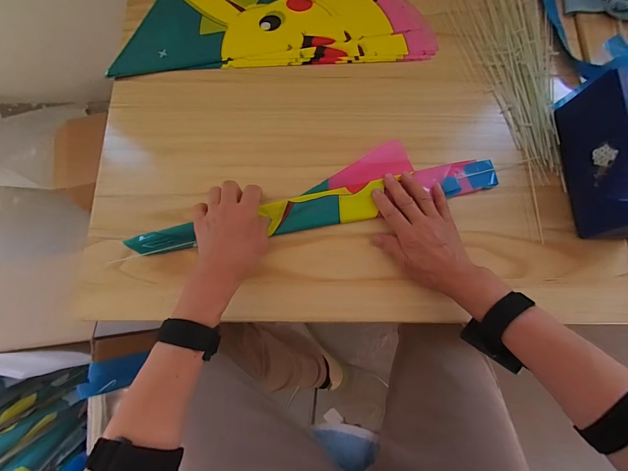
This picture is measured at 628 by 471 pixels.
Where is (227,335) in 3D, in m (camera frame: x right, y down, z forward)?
(-0.137, 0.158, 0.469)

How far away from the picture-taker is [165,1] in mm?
522

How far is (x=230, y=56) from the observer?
50.1 cm

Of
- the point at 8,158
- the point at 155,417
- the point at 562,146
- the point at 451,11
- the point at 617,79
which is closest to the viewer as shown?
the point at 155,417

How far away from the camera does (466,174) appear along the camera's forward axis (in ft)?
1.452

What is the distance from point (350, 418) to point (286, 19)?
36.98 inches

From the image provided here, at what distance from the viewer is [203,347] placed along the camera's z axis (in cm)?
29.8

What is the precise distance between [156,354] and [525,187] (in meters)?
0.524

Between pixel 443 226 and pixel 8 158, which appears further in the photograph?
pixel 8 158

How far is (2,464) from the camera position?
0.545 metres

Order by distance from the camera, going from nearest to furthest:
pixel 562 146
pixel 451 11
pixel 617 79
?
pixel 617 79 → pixel 562 146 → pixel 451 11

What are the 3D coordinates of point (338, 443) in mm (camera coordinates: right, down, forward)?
(36, 307, 439)

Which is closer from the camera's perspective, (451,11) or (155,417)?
(155,417)

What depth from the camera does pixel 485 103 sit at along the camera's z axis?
1.567ft

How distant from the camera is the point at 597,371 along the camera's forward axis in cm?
25.2

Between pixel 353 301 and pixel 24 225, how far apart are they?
4.115ft

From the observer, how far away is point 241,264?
1.123 ft

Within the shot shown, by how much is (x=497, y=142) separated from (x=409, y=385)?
397 mm

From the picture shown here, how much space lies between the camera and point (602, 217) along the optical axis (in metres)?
0.386

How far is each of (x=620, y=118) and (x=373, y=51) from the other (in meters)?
0.347

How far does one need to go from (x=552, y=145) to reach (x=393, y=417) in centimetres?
46.4

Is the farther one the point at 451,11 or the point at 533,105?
the point at 451,11

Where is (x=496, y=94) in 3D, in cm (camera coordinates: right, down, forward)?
(29.0, -22.4, 47.7)
